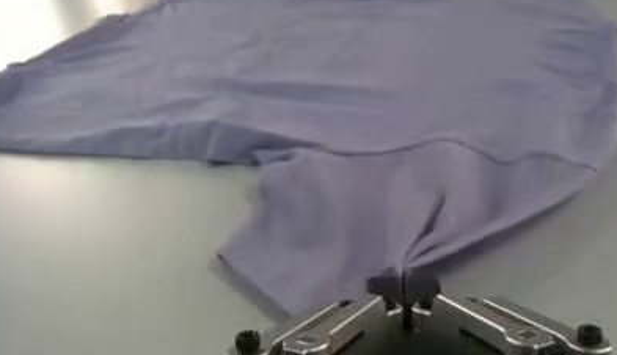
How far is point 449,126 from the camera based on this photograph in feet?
1.18

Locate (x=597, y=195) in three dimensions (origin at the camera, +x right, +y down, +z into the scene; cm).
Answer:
(16.6, 1.1, 28.0)

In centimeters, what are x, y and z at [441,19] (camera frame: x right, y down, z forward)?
(14.0, -16.5, 53.0)

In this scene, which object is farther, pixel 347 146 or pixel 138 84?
pixel 138 84

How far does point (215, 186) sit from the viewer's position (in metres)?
0.35

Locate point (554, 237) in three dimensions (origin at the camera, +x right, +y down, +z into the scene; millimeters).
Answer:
(130, 32, 259)

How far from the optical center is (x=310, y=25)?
56.9cm

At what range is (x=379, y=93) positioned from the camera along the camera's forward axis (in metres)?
0.41

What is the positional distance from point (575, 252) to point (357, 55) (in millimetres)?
295

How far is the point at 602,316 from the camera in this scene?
21.7 cm

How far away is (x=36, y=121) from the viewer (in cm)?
46.1

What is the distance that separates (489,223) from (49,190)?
28.8 centimetres

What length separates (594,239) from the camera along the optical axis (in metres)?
0.25

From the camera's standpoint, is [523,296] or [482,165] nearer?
[523,296]

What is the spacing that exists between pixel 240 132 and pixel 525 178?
195mm

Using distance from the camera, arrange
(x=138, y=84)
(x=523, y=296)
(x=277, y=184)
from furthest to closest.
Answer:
(x=138, y=84) > (x=277, y=184) > (x=523, y=296)

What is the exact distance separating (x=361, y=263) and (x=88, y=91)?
337 millimetres

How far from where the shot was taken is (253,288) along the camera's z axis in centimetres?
26.9

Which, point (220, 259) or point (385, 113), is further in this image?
point (385, 113)

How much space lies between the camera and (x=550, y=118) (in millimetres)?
347

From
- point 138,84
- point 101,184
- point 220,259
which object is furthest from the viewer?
point 138,84

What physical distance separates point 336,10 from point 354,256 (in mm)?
407

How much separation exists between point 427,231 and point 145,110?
0.27 meters
